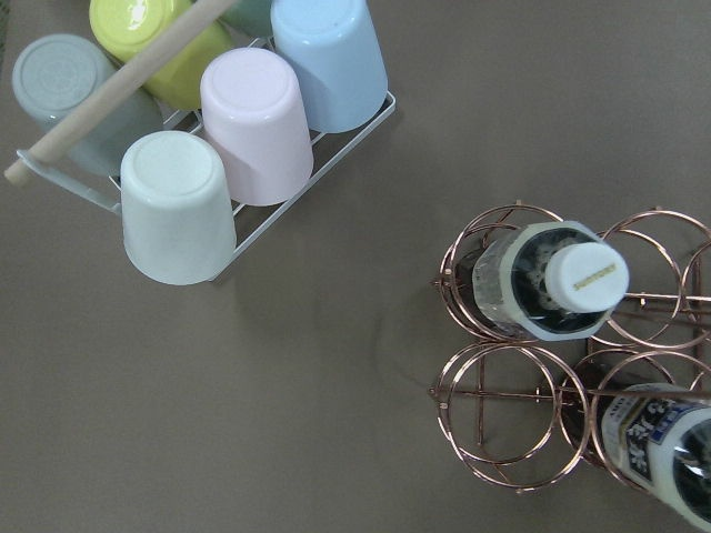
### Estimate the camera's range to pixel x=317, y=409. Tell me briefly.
It's about 42.8 centimetres away.

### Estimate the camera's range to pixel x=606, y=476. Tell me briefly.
It's about 41.1 centimetres away.

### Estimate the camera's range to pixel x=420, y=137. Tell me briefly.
It's about 45.2 centimetres away.

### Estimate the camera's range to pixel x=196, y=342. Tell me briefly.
It's about 43.9 centimetres away.

